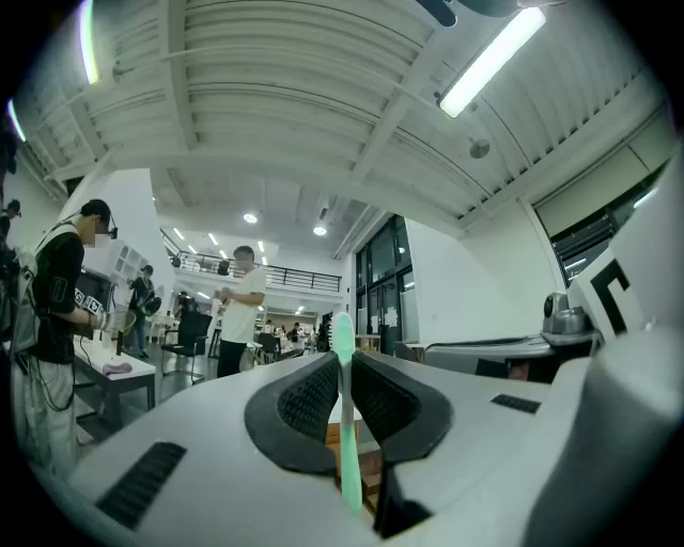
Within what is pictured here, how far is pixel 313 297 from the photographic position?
692.9 cm

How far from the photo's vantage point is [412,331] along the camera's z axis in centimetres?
348.3

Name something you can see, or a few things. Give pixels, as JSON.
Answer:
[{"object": "toothbrush", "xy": [351, 460]}]

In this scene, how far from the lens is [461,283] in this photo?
2.25 metres

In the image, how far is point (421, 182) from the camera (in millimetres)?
1722

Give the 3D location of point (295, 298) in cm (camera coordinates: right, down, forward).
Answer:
(-212.2, 115.6, 678.4)

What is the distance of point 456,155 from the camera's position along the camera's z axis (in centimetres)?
131.5

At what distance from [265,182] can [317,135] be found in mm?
4679

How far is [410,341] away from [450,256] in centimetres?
197.2

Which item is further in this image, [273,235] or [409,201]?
[273,235]

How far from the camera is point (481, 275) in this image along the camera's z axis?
6.390 feet

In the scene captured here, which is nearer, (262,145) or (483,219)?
(262,145)

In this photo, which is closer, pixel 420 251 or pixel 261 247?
pixel 420 251

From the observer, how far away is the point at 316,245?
7469mm

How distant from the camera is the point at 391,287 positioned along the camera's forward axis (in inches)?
176.47

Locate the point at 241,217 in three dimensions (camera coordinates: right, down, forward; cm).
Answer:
(-457.1, -243.3, 621.1)

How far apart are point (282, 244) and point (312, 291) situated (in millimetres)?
2510

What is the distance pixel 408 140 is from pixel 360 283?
5.47m
